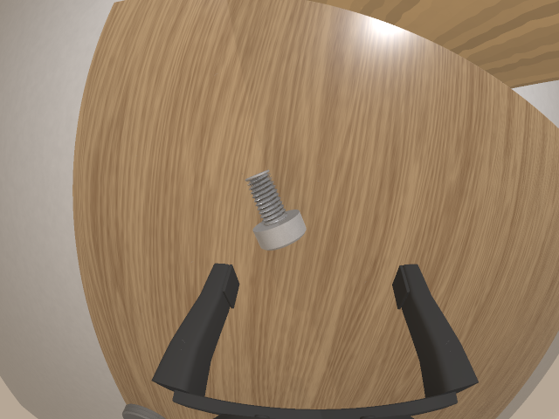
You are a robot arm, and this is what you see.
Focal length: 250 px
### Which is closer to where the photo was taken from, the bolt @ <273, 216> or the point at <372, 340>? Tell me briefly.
The bolt @ <273, 216> is closest.

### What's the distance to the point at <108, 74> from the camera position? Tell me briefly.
Close to 17.4 cm.

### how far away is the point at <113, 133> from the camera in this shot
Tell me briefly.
Maybe 18.6 cm.

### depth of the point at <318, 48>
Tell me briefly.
It's roughly 17.4 cm from the lens.

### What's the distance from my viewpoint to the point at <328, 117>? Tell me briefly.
Somewhere near 18.7 cm.

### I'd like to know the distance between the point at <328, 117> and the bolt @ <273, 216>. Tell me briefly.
Around 9.1 cm.

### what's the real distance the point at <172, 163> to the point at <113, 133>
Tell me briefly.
About 7.2 cm, straight-line.

